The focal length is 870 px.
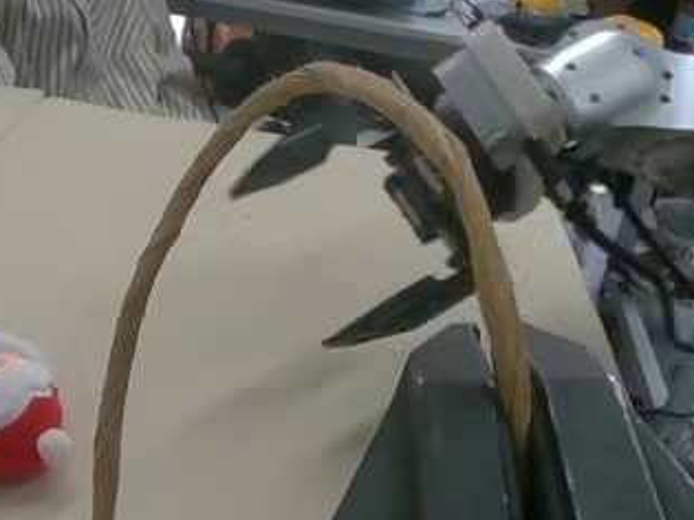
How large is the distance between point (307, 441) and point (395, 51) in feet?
2.63

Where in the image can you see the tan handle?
(142,289)

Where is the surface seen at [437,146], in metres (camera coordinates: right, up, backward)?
(0.009, 0.011, -0.087)

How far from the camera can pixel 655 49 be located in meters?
0.39

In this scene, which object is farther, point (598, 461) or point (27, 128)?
point (27, 128)

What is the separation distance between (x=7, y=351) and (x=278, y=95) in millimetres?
297

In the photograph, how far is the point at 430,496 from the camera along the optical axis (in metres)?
0.06

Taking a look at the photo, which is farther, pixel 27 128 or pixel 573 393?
pixel 27 128

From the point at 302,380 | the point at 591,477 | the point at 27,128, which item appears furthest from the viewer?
the point at 27,128

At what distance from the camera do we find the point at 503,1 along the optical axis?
3.899 feet

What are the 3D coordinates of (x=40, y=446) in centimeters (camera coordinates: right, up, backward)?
(-11.7, -7.2, -34.0)

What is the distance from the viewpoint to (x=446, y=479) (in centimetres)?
6.5

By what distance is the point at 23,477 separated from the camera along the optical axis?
342 mm

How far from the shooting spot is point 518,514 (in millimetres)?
64

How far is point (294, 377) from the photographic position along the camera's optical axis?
41.9cm

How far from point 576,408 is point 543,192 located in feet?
1.10

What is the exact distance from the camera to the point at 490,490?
64mm
